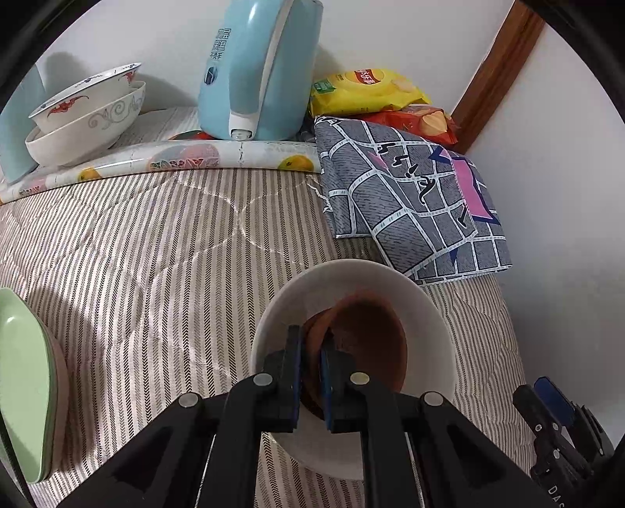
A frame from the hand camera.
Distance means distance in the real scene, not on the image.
The distance of the spot at pixel (405, 110) from the spot at pixel (162, 308) is about 36.9 cm.
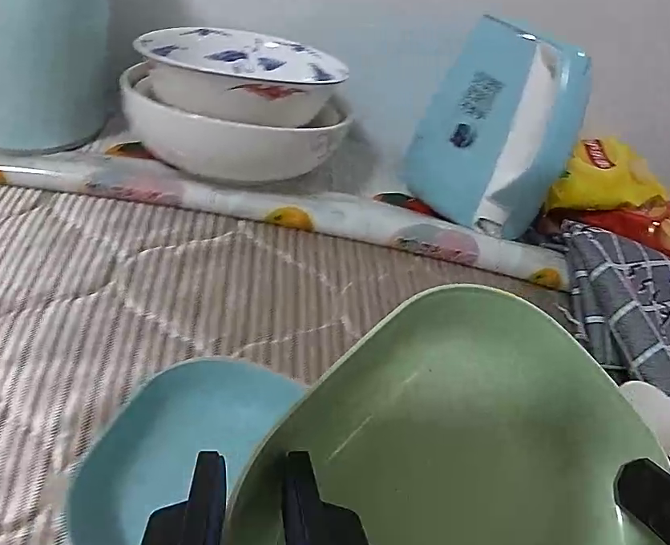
The distance of the spot at pixel (590, 541) from the spot at pixel (188, 312) is about 25.3 cm.
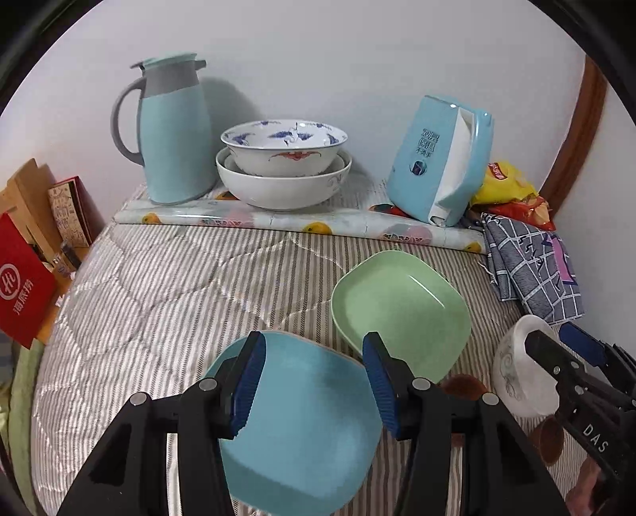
The distance of the spot at pixel (474, 168) from the spot at pixel (393, 289) is about 18.0 cm.
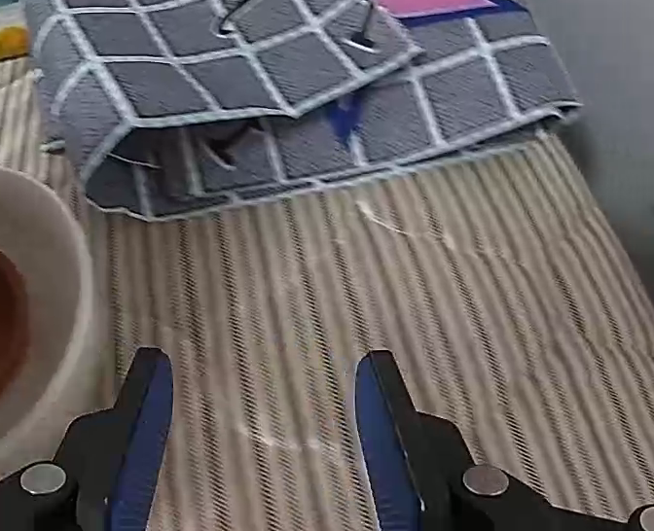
The distance of the spot at pixel (269, 193) from the spot at pixel (410, 508) is about 20.2 cm.
